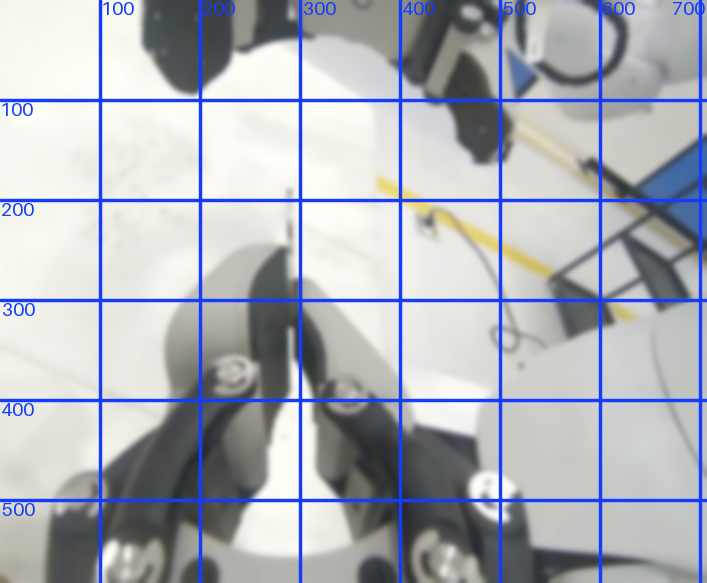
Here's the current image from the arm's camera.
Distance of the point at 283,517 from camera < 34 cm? Yes
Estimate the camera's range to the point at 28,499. 17.7 cm
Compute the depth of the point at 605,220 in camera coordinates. 401.0 cm
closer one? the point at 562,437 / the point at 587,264 The point at 562,437
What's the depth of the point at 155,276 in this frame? 27.6 cm
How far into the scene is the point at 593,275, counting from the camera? 300.1 cm
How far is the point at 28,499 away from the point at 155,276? 14.9 cm
